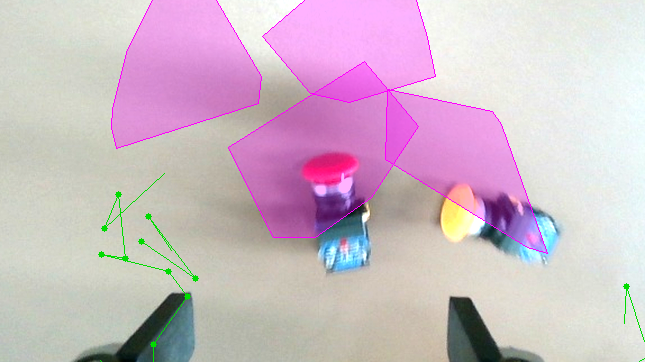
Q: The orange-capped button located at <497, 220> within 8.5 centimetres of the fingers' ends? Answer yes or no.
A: No.
